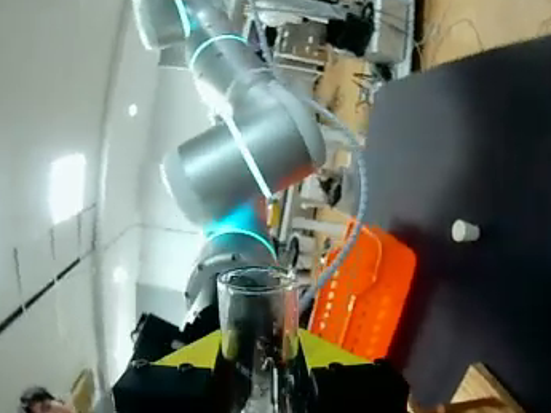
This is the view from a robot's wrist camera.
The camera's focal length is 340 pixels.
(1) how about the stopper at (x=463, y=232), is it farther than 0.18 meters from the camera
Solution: Yes
